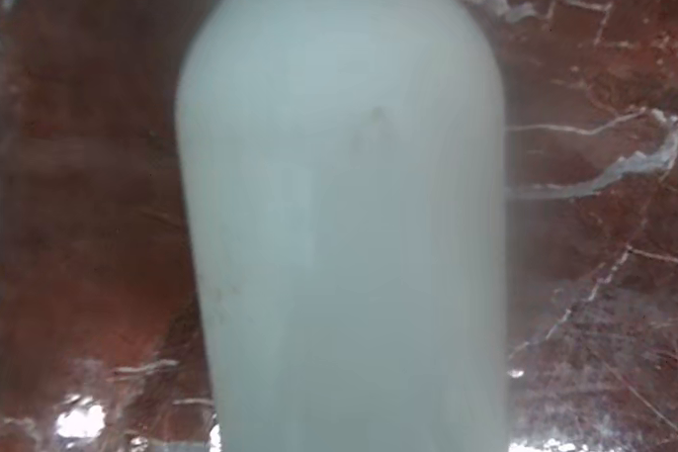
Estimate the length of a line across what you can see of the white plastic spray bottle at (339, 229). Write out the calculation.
True size ≈ 4.5 cm
Edge pixels: (188, 232), (506, 227)
Size in pixels = √((506 - 188)² + (232 - 227)²) = 318 px
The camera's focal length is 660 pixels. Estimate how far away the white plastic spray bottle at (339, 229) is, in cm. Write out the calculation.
Depth = focal length · true size / size in pixels = 660 · 4.5 / 318 = 9.3 cm
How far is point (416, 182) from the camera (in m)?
0.08
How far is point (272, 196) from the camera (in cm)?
8.1
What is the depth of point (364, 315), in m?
0.09
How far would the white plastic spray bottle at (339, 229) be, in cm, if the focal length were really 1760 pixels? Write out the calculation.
Depth = focal length · true size / size in pixels = 1760 · 4.5 / 318 = 24.9 cm
